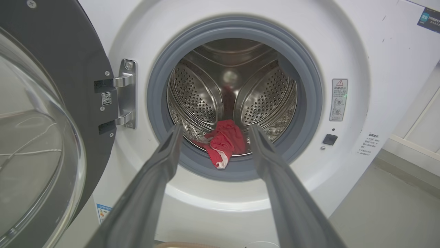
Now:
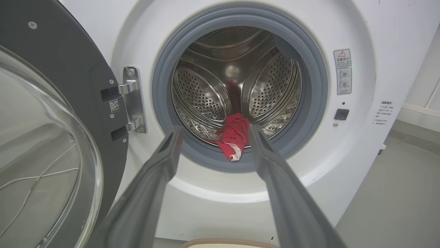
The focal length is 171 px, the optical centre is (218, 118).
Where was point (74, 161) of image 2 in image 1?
[55, 153]
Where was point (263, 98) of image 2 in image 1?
[256, 108]
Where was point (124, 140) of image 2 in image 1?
[111, 135]
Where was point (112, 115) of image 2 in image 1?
[102, 108]
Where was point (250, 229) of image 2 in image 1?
[225, 237]
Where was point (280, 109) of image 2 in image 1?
[271, 121]
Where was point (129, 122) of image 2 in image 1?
[119, 116]
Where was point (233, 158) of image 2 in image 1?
[220, 166]
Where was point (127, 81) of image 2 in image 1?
[123, 74]
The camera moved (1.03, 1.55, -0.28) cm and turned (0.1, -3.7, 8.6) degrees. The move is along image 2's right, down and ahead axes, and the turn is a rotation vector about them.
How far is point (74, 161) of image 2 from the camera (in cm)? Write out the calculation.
Match in image 1: (55, 153)
Lens distortion: too large to triangulate
Estimated depth ≈ 22.7 cm
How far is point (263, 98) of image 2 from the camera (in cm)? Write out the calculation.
Match in image 1: (256, 108)
Lens distortion: small
Corrected for the turn = (256, 108) rotated by (-0.1, 3.7, -8.6) degrees = (266, 102)
Parallax in y = 102 − 98 = 4 px, too small to triangulate
Estimated depth ≈ 74.7 cm
